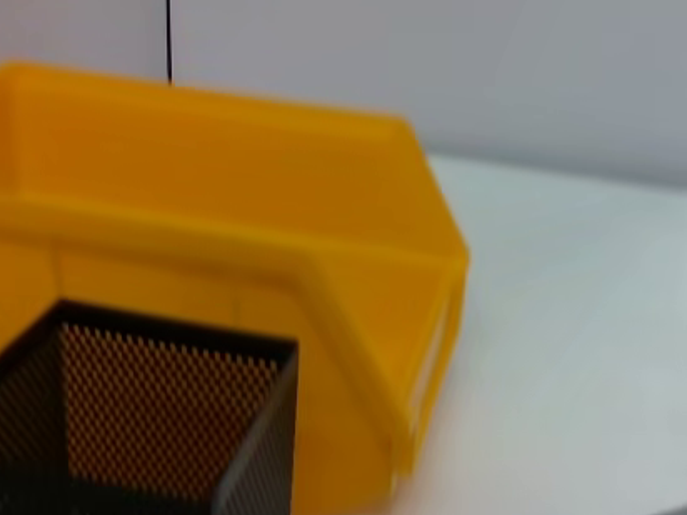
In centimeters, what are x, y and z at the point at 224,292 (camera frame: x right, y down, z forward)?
(-3.8, 1.1, 32.3)

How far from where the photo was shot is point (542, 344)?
1.638 feet

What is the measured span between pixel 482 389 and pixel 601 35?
0.338m

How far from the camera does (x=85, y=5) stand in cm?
64.8

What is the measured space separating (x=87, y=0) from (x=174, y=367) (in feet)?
1.388

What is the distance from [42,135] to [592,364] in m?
0.275

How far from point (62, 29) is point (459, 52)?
10.58 inches

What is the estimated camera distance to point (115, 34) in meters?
0.691

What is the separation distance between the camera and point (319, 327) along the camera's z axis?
0.320 metres

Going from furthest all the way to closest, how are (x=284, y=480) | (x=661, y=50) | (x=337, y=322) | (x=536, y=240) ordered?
(x=661, y=50)
(x=536, y=240)
(x=337, y=322)
(x=284, y=480)

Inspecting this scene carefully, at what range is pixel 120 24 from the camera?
696 mm

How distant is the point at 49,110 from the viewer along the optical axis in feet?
1.490

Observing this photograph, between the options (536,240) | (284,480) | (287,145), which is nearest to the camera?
(284,480)

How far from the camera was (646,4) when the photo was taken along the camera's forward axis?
2.239ft

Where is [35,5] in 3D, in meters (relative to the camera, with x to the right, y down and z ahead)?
(-0.175, -0.144, 0.594)

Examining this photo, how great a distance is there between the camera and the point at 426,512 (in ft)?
1.245

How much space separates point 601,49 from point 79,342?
1.668 feet

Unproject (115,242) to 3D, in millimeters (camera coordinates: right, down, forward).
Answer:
(-71, -5, 323)

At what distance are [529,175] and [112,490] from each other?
0.539 meters

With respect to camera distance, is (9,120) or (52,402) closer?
(52,402)

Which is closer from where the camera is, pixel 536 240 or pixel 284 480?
pixel 284 480

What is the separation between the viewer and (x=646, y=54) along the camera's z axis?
0.696 meters

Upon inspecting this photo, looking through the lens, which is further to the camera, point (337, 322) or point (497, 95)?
point (497, 95)
